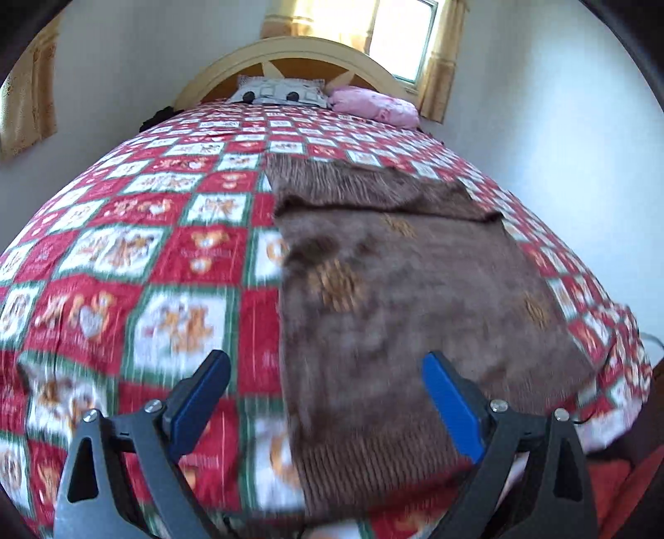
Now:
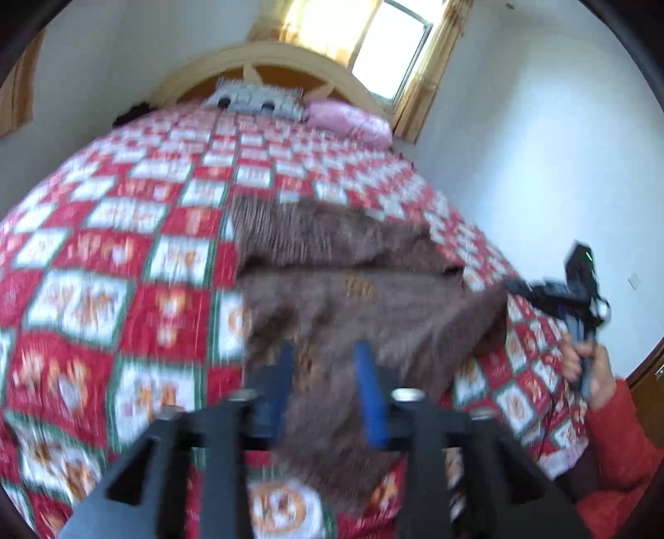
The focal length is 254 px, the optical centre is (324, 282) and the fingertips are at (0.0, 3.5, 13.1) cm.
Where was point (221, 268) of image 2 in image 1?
[259, 211]
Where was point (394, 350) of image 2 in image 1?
[443, 281]
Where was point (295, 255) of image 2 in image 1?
[333, 198]
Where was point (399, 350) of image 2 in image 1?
[448, 282]
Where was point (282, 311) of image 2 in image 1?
[323, 240]
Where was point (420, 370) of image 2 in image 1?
[473, 301]
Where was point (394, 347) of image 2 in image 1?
[443, 279]
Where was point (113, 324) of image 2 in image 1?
[146, 260]
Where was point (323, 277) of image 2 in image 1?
[362, 217]
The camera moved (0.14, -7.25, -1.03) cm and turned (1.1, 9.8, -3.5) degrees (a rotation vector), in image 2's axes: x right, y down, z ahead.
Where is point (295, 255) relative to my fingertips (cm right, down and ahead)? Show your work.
Match in image 1: (333, 198)
Lens distortion: small
Corrected for the turn = (333, 198) rotated by (-1.1, -9.8, 3.5) degrees = (294, 202)
Parallax in y = 202 - 255 = -53 px
Pixels from centre = 202 - 282 = -80 px
Depth = (focal length * move down - pixels from centre * move ahead) / parallax = (254 * (-7.25) - (-80) * (-1.03)) / (-53) = (-1841.5 - 82.4) / (-53) = -1923.9 / (-53) = 36.3 cm
Right of the camera = (x - centre x) * depth / focal length = (295 - 324) * 36.3 / 254 = -4.1 cm
Down from the camera = (y - centre y) * depth / focal length = (255 - 282) * 36.3 / 254 = -3.9 cm
From the fingertips = (right, down, depth) - fingertips = (-4.1, -3.9, 36.3) - (0.0, 3.5, 13.1) = (-4.1, -7.4, 23.2) cm
Between the fingers? no
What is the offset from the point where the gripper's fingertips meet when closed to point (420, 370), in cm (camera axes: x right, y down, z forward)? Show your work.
Match in image 1: (473, 301)
Lens distortion: too large to triangulate
Estimated depth: about 25.6 cm
Right of the camera: about 10.7 cm
Down from the camera: about 9.7 cm
From the fingertips = (right, down, depth) - fingertips = (10.7, 9.7, 25.6) - (0.0, 3.5, 13.1) = (10.7, 6.2, 12.5) cm
Between the fingers? no
